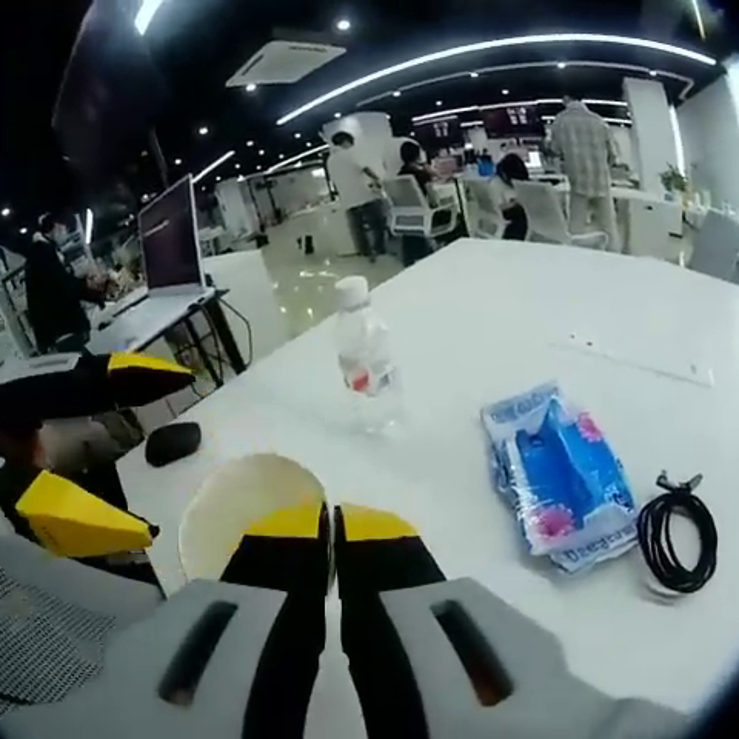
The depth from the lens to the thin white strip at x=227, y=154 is 496.2 centimetres.
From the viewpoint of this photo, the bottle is 31.7 centimetres away.
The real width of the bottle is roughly 5.2 centimetres.
